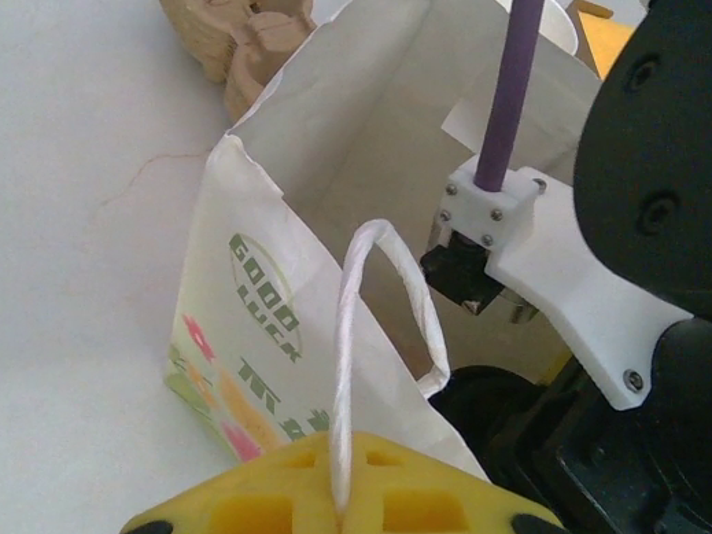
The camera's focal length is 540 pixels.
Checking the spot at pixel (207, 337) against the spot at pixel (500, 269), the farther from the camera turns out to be the spot at pixel (207, 337).
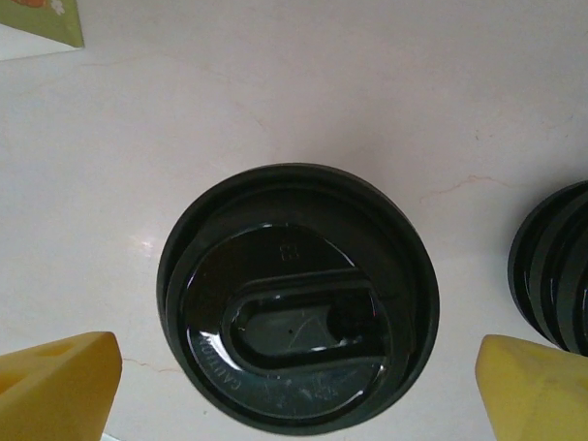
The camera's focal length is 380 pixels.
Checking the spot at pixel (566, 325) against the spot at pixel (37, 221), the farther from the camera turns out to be the spot at pixel (37, 221).
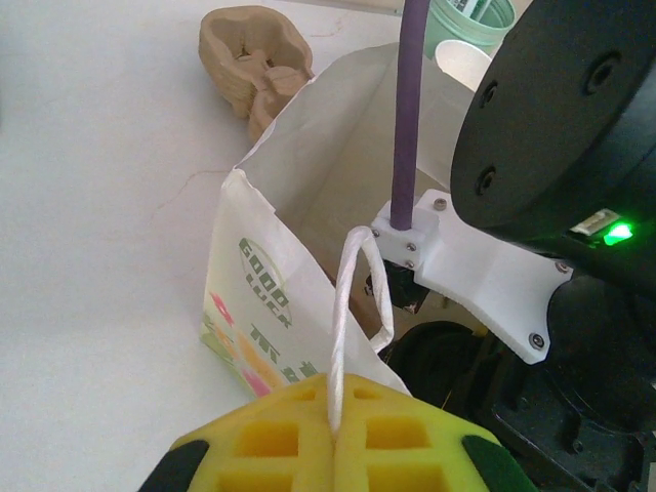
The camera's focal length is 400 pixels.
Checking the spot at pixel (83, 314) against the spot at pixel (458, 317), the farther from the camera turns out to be the spot at pixel (83, 314).
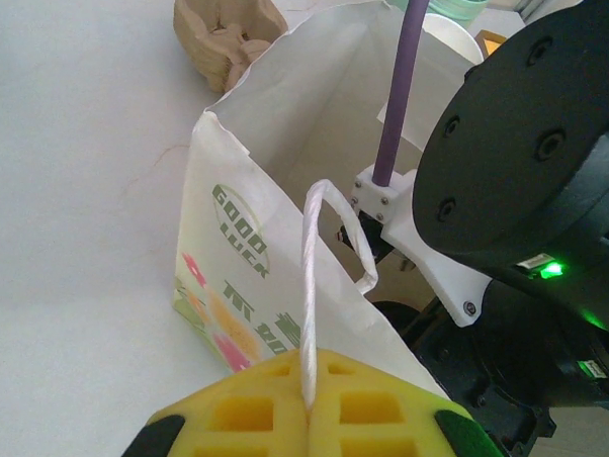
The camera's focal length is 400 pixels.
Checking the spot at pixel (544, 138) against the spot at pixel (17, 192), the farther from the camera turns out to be the spot at pixel (17, 192).
